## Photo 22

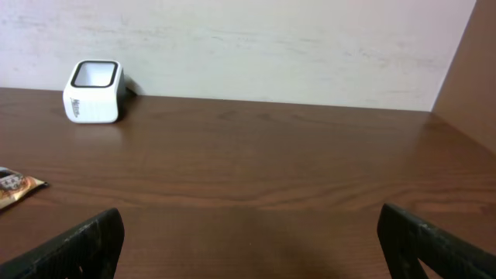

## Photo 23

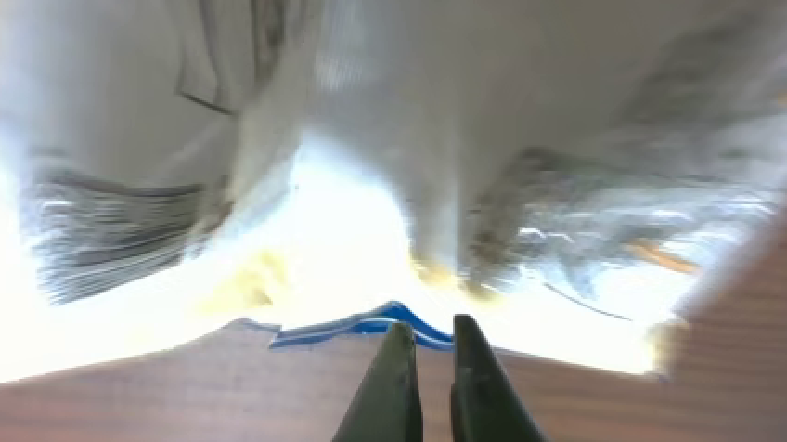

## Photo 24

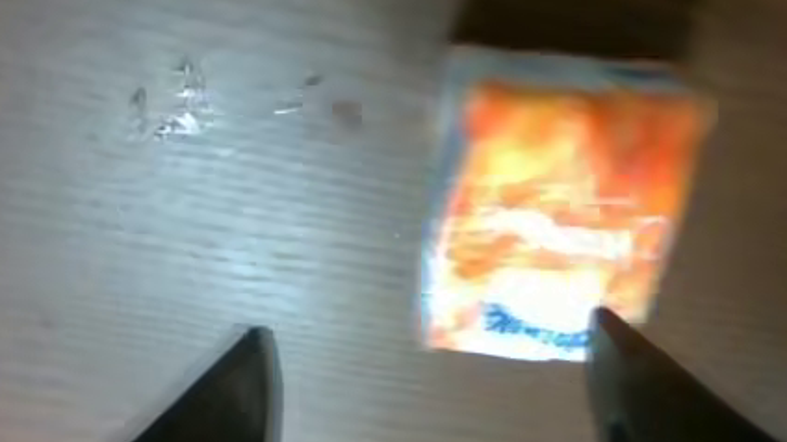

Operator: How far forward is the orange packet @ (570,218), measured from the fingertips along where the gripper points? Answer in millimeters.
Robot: About 37 millimeters
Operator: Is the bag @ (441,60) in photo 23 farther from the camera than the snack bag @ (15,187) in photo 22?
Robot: No
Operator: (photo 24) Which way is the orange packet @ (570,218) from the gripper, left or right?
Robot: Right
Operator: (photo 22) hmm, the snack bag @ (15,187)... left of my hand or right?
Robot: Left
